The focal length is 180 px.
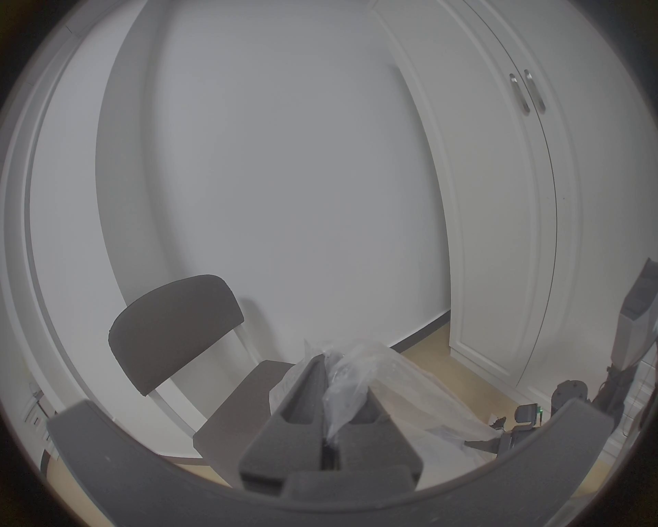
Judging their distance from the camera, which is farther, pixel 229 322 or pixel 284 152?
pixel 284 152

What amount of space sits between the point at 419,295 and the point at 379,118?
0.924m

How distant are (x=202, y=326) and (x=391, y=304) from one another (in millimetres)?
805

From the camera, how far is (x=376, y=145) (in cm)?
69.2

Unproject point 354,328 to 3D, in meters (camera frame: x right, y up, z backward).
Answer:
(0.124, -0.311, -0.821)

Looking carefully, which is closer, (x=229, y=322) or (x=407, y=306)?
(x=229, y=322)

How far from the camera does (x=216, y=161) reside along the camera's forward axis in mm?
535

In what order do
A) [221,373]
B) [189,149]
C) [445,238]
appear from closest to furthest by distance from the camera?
[189,149]
[221,373]
[445,238]

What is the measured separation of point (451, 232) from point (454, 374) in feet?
2.270

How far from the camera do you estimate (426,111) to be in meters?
0.463

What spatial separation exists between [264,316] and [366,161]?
0.786 m

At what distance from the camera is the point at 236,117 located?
51.6 centimetres

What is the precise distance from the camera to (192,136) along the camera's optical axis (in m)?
0.481

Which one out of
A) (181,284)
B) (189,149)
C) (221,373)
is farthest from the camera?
(221,373)

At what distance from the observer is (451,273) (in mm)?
650

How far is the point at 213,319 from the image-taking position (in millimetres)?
454

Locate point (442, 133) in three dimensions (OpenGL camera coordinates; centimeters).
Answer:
(39.0, 44.9, -45.8)

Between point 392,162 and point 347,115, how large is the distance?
0.294 meters

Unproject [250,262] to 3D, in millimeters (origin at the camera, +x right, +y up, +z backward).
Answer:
(-297, 4, -640)

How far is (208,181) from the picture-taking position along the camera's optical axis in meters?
0.541

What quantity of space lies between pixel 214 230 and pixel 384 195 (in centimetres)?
71.7

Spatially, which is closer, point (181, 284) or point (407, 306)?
point (181, 284)

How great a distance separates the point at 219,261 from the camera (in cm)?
60.5
